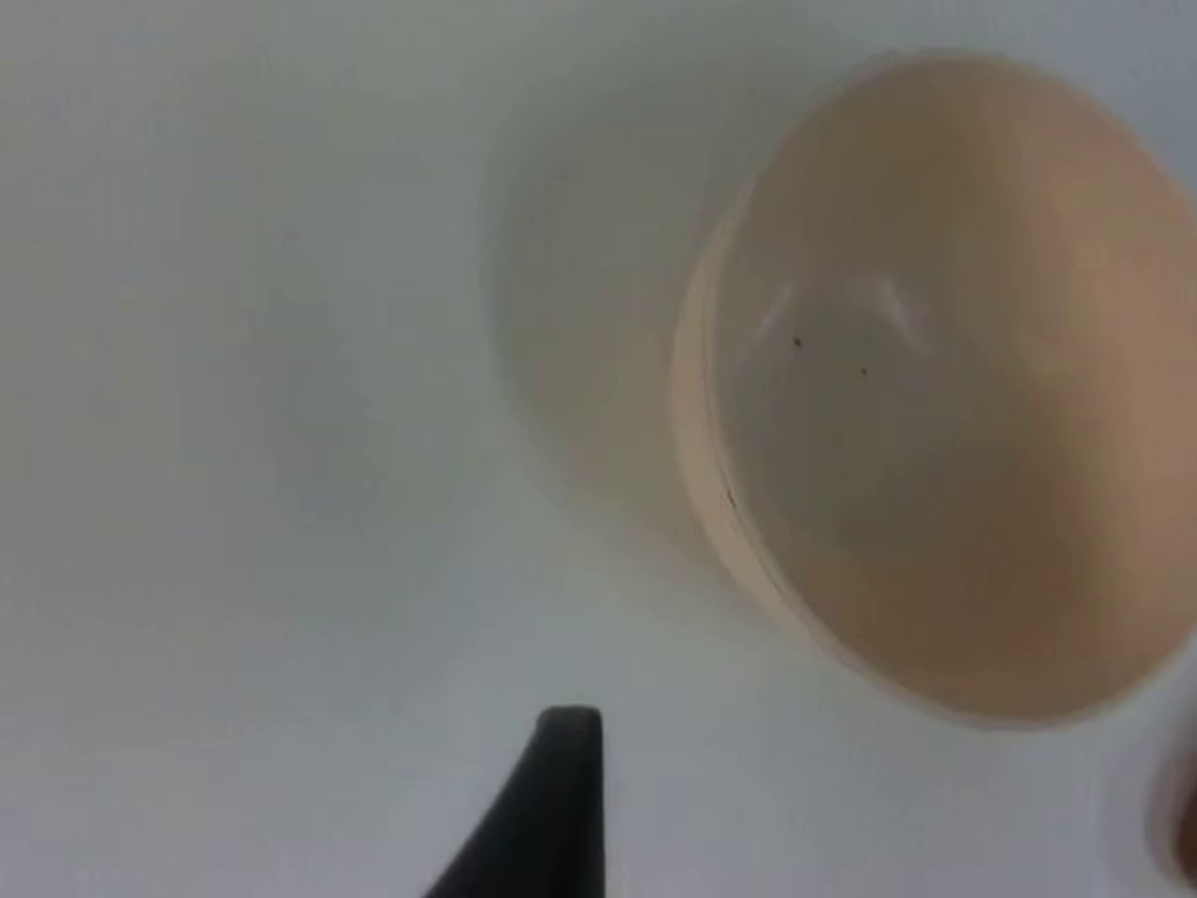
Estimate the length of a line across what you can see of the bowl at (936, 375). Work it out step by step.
Actual size ≈ 13.8 cm
Edges: (933, 57), (933, 704)
Size in the image = 704 − 57 = 647 px
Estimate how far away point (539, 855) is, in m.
0.087
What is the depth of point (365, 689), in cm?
25.5
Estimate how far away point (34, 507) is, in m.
0.236
